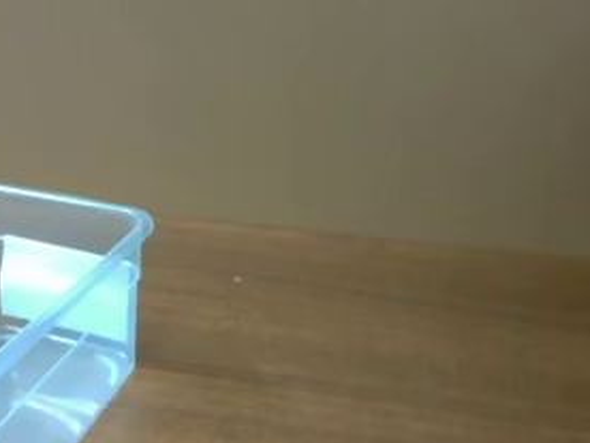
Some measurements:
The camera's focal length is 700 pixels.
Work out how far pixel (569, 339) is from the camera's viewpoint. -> Roughly 506 mm.
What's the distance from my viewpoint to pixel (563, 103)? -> It's 580 mm away.
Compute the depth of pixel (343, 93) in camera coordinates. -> I'd say 585 mm.
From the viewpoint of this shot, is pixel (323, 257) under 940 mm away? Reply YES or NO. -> YES
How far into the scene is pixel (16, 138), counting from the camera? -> About 618 mm.
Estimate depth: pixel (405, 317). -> The camera is 513 mm from pixel (405, 317).
